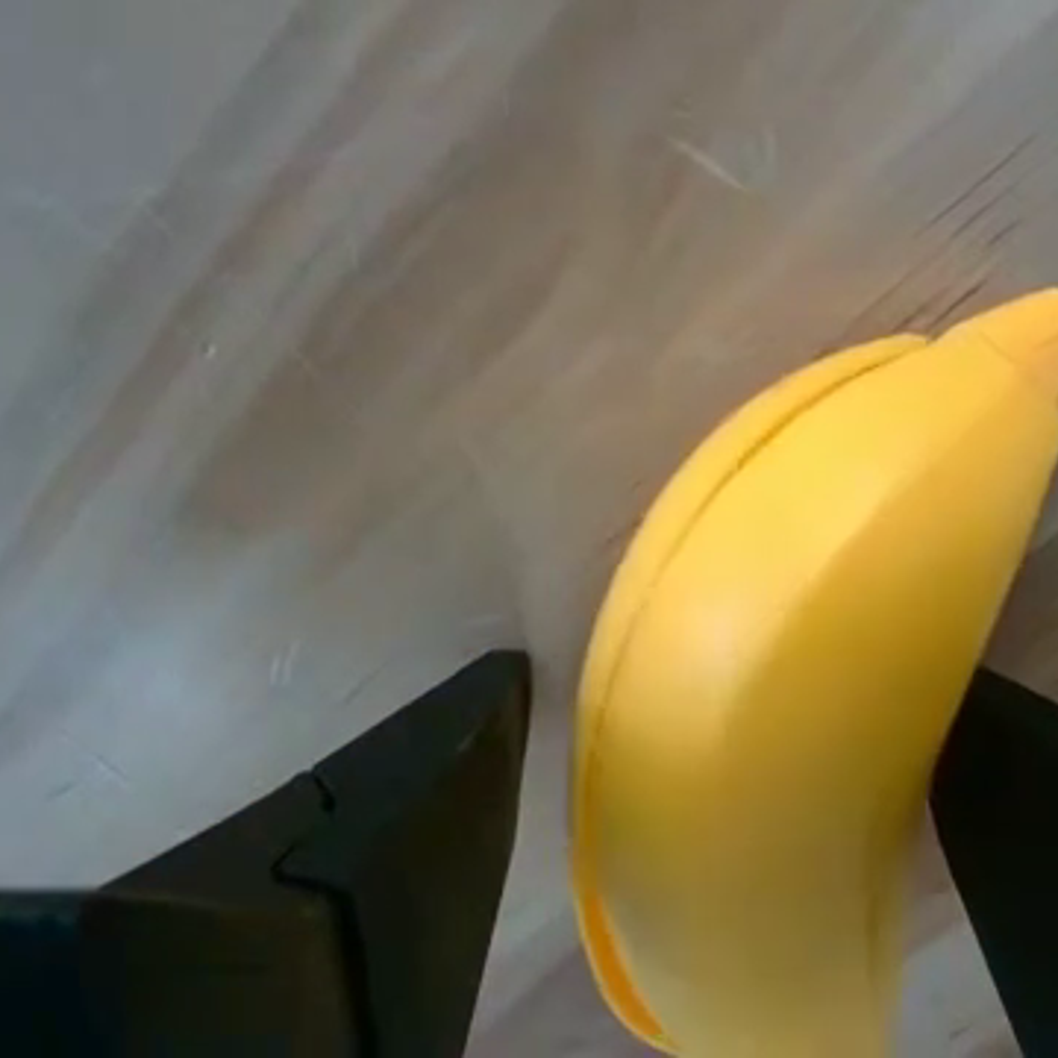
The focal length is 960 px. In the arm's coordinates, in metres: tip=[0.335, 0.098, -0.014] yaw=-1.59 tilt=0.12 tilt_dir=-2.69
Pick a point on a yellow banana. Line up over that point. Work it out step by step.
Yellow banana: at (806, 648)
Going straight down, the gripper lands at: (739, 704)
Error right in the picture ~ 0.003 m
Error up in the picture ~ 0.020 m
Picture right, in the arm's axes = (cos(yaw), sin(yaw)) = (cos(-1.59), sin(-1.59)) = (-0.019, -1.000)
Picture up, in the arm's axes = (-sin(yaw), cos(yaw)) = (1.000, -0.019)
Move = error right * picture right + error up * picture up = 0.003 * (-0.019, -1.000) + 0.020 * (1.000, -0.019) = (0.020, -0.003) m
Goal = tip + move = (0.335, 0.098) + (0.020, -0.003) = (0.355, 0.095) m
Length of the move = sqrt(0.020**2 + (-0.003)**2) = 0.02022 m
Lined up before the move (within 0.02 m)? 0.02022 >= 0.02, so no
